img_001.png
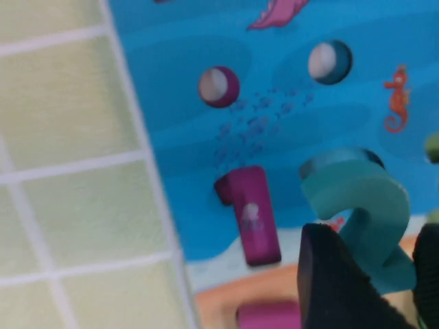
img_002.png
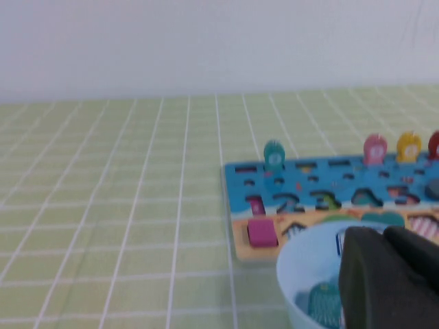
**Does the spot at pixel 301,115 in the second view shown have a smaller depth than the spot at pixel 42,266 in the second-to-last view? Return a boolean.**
False

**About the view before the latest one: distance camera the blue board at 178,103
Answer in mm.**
130

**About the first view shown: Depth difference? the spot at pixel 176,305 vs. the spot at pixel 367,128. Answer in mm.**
37

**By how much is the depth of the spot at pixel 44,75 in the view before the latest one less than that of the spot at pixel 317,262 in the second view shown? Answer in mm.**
182

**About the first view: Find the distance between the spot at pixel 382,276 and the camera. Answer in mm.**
118

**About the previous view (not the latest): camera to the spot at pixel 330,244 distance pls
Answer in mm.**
99

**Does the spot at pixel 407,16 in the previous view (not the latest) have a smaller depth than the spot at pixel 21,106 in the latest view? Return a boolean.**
True

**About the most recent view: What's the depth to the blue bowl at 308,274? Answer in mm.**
316

